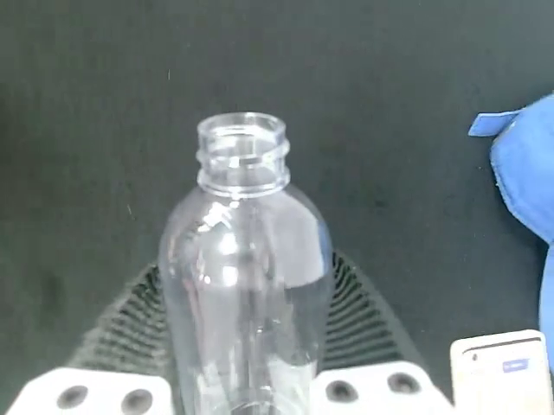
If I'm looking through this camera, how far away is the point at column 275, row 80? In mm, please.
Around 236mm.
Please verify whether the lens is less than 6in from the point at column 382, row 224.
No.
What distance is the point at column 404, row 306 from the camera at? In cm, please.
Around 24.9cm.
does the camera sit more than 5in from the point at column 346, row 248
Yes.
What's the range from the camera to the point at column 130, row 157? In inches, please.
Around 8.5in.
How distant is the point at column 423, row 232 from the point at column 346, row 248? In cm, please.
Around 5.7cm.
